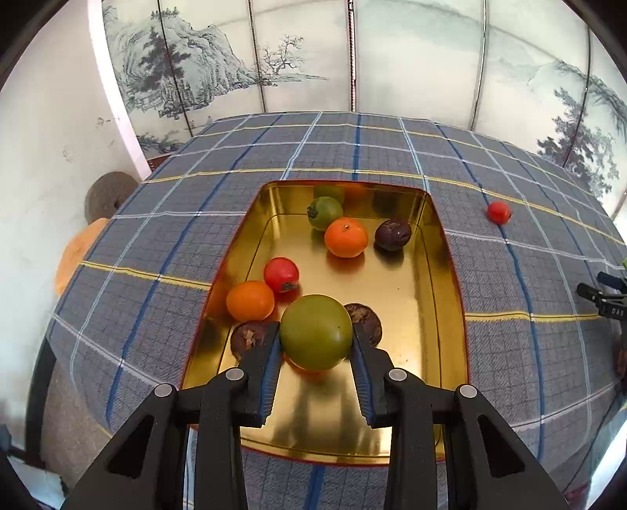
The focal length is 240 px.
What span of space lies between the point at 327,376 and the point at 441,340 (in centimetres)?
9.4

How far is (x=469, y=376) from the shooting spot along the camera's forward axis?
11.0 cm

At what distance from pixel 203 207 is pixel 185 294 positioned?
0.473ft

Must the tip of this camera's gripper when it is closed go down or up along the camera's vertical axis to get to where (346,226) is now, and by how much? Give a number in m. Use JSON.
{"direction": "up", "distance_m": 0.070}

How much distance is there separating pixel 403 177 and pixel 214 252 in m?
0.273

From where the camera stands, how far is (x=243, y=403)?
6.4 cm

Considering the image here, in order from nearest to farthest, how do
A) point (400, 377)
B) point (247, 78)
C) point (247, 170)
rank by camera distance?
point (400, 377), point (247, 170), point (247, 78)

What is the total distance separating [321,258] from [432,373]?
14.8 cm

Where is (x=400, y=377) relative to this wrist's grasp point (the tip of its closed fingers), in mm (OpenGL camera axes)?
(29, -3, 60)

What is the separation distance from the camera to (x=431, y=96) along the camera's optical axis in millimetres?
663

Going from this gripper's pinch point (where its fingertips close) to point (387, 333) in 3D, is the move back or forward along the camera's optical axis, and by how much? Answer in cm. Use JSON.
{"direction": "forward", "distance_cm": 5.4}

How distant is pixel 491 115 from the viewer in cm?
61.7

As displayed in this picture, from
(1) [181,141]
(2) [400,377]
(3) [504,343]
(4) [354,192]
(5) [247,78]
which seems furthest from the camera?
(1) [181,141]

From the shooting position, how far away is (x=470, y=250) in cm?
22.9

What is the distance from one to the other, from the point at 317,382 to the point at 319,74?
102.3cm

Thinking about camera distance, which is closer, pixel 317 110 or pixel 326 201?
pixel 326 201

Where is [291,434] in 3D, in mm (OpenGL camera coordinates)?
(-16, -121, -141)

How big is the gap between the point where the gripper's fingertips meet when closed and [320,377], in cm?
6.1

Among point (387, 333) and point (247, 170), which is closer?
point (387, 333)

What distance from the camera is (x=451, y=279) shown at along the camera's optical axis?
160 mm

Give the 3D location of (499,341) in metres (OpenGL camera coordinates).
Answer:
(0.169, -0.069, -0.164)

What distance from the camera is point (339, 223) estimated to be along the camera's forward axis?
0.715 ft

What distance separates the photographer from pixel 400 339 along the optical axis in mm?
180

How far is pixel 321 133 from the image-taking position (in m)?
0.443

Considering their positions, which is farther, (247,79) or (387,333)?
(247,79)

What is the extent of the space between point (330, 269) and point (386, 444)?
0.162 m

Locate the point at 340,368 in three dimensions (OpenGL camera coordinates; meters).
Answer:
(0.020, -0.078, -0.170)
